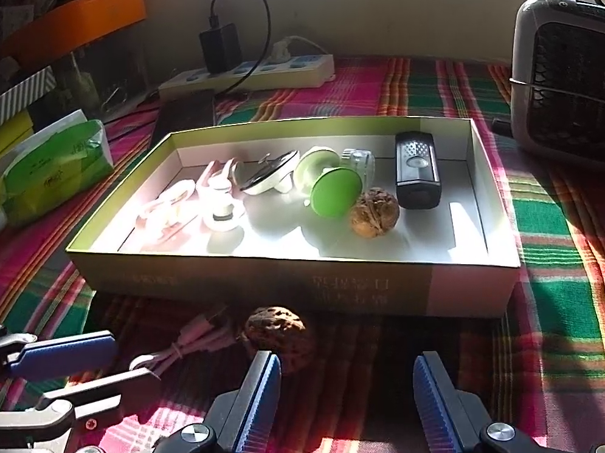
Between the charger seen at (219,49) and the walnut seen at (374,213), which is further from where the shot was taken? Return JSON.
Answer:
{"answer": "charger"}
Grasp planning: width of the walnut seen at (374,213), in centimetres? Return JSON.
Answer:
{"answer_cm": 2.4}
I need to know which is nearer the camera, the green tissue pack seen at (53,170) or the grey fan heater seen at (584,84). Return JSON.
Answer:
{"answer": "grey fan heater"}
